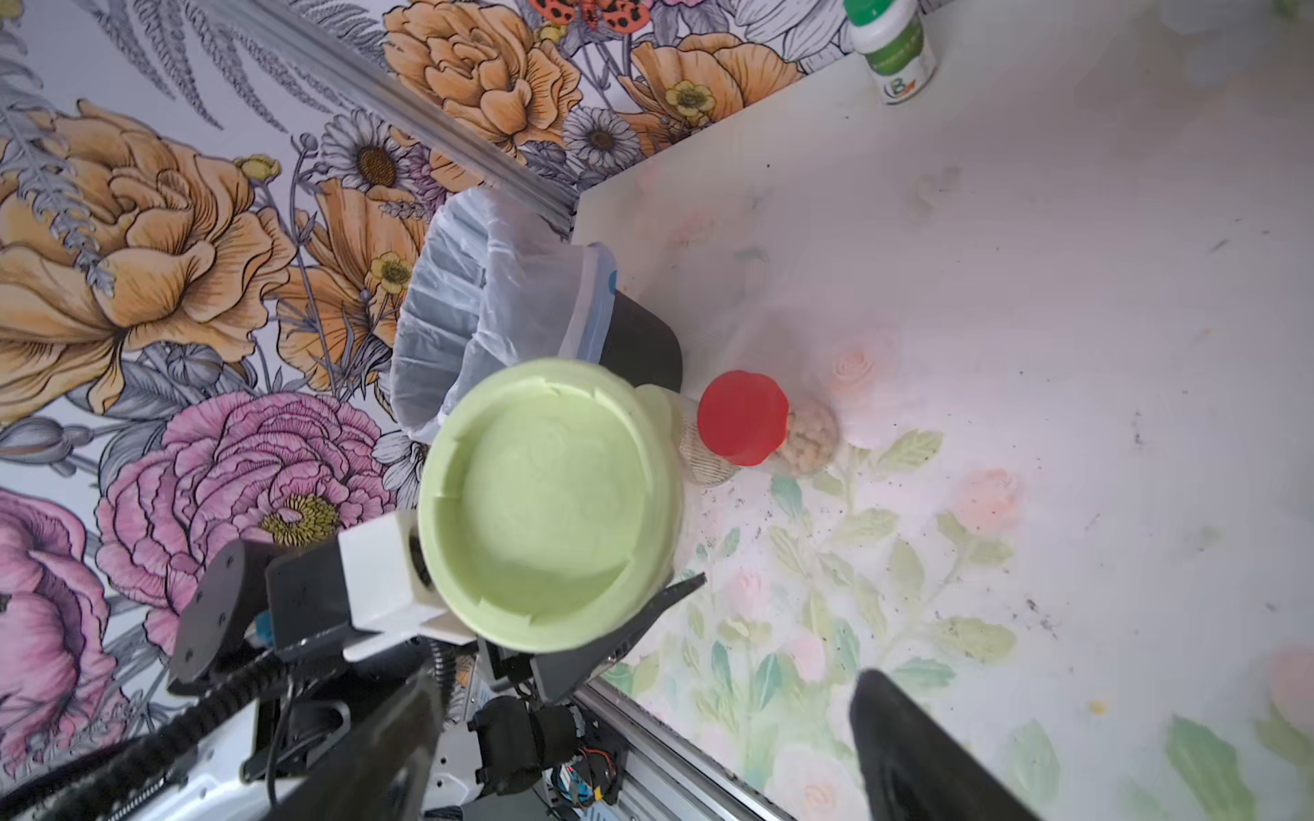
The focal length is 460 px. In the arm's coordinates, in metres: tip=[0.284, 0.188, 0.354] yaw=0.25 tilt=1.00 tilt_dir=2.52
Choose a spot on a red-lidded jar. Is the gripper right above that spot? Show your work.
Red-lidded jar: at (742, 419)
Spot straight below the gripper: (989, 593)
Offset right in the image ≈ -0.118 m
Offset up in the image ≈ 0.118 m
Image right, in the arm's axes = (cos(yaw), sin(yaw)) = (cos(0.25), sin(0.25)) = (0.969, 0.247)
Image up, in the arm's axes = (-sin(yaw), cos(yaw)) = (-0.247, 0.969)
Move = offset right × image right + offset up × image up = -0.118 × (0.969, 0.247) + 0.118 × (-0.247, 0.969) = (-0.143, 0.085) m
New position = tip + move = (0.284, 0.188) + (-0.143, 0.085) = (0.141, 0.273) m
Distance to move = √((-0.143)² + 0.085²) = 0.166 m
Lined up (within 0.02 m)? 0.166 ≥ 0.02, so no
